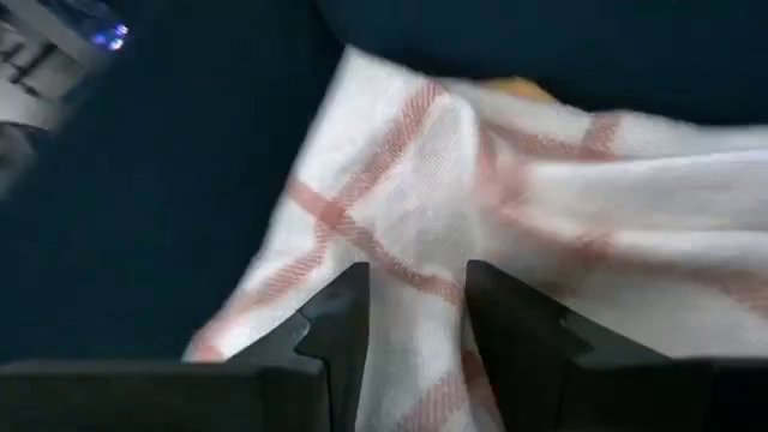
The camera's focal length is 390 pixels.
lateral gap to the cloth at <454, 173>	0.010 m to the right.
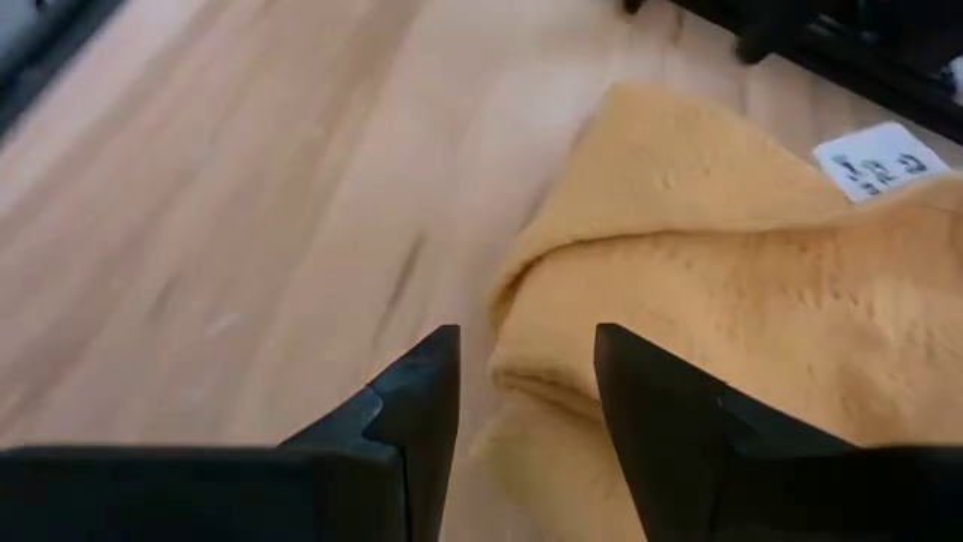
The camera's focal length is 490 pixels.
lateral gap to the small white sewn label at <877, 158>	0.211 m to the right.
